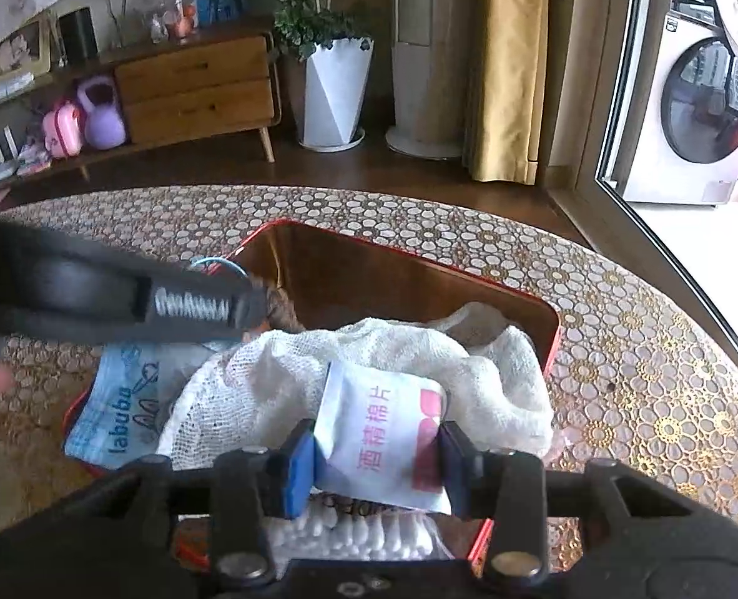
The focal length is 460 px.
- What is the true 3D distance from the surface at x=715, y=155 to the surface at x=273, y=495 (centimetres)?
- 177.6 centimetres
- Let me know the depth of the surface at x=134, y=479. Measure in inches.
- 3.1 inches
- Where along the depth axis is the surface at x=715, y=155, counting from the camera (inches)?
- 48.9 inches
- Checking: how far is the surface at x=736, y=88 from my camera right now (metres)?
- 1.057 metres
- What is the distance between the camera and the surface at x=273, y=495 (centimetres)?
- 8.9 centimetres
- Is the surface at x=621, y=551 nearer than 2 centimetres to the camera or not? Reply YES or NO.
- NO
